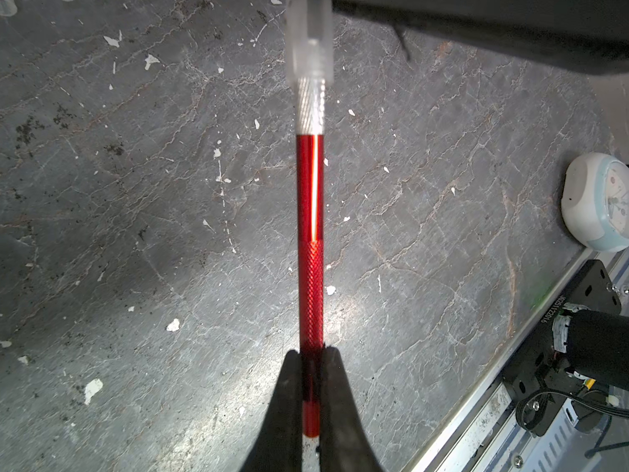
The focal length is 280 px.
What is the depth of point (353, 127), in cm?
24.7
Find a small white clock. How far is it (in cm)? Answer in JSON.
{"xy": [601, 201], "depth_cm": 30.4}
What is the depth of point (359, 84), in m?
0.253
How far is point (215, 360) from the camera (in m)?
0.190
